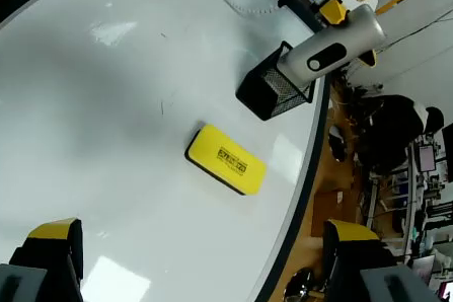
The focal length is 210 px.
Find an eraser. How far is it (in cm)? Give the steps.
Pixel: (225, 159)
Edge pixels: (216, 179), (239, 145)
Size in the image = sqrt((239 - 216)^2 + (179 - 145)^2) = 41 px
True size ≈ 5.5 cm
Depth = focal length * true size / size in the image = 210 * 5.5 / 41 = 28.2 cm
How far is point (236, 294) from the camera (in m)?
0.242
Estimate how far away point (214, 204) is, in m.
0.271
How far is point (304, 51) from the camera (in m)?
0.233
